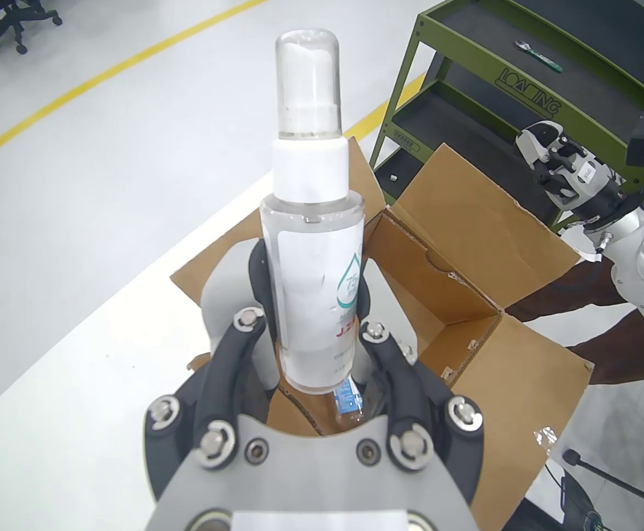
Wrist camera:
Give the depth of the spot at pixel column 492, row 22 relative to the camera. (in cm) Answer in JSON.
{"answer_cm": 74.9}
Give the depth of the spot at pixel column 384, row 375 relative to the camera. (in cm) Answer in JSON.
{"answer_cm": 7.9}
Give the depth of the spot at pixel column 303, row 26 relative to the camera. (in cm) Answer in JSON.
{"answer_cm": 186.6}
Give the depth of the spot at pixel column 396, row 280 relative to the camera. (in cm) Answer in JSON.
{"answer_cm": 54.7}
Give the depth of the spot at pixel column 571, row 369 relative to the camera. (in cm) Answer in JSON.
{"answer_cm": 31.8}
